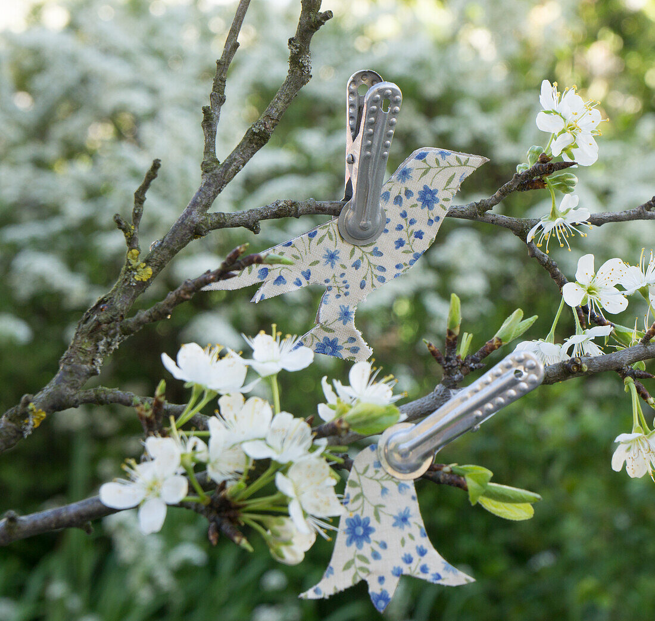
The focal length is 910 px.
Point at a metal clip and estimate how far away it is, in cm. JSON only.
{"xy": [367, 155], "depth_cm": 32.7}
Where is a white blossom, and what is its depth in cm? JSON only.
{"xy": [149, 485], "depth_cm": 27.2}
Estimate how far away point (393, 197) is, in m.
0.355
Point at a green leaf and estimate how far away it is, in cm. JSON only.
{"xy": [510, 494], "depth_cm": 30.2}
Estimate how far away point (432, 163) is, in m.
0.356
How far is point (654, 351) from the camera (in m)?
0.330
